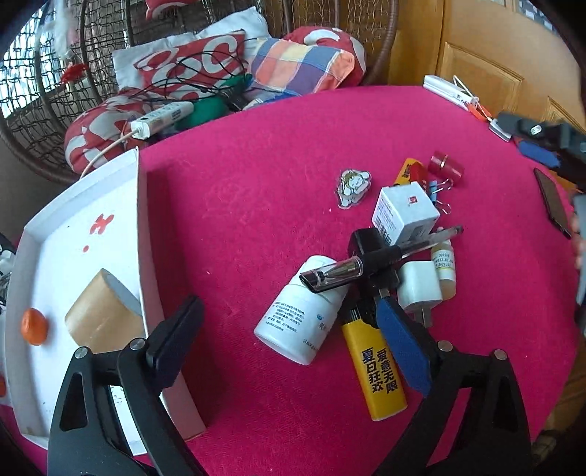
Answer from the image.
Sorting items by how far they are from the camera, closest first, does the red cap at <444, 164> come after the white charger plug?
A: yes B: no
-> A
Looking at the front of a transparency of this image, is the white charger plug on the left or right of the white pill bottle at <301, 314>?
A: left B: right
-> B
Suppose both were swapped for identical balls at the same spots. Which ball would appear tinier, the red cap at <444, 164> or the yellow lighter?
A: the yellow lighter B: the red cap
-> B
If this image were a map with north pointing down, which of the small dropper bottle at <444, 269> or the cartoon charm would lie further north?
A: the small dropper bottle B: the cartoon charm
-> A
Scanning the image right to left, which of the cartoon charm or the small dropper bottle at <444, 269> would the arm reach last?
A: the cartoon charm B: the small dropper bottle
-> A
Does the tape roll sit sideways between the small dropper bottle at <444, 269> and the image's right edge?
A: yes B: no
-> B
